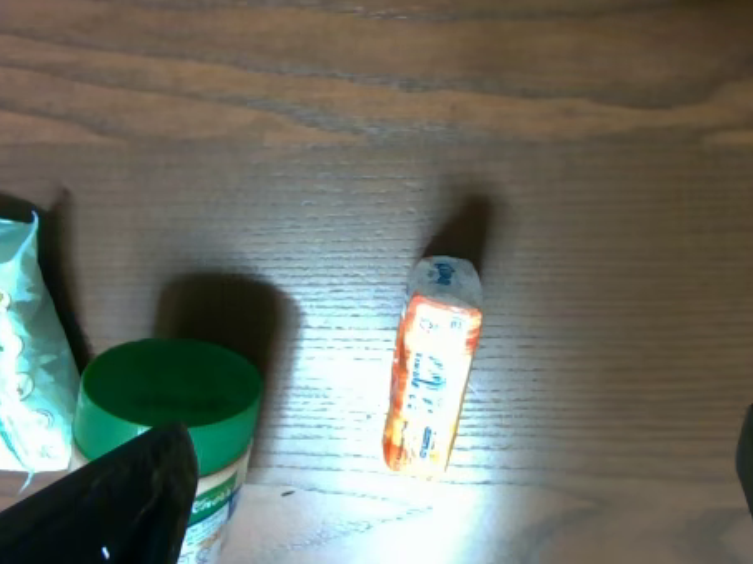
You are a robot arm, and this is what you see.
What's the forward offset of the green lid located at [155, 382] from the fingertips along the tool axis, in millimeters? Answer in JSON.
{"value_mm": 97}
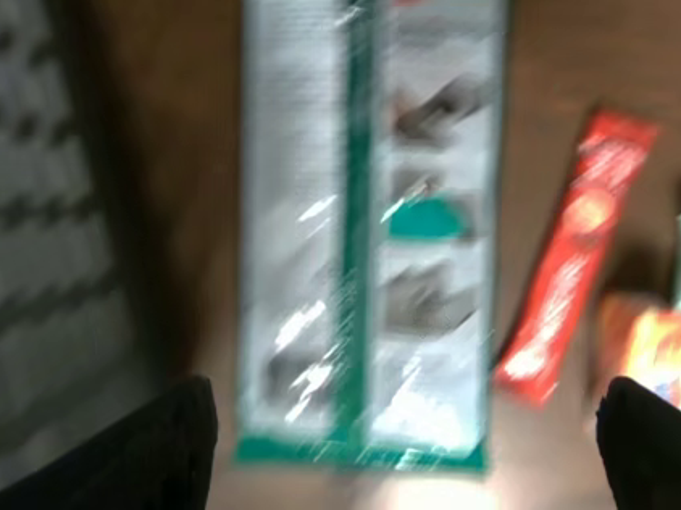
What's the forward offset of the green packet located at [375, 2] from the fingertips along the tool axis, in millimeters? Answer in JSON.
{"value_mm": 212}
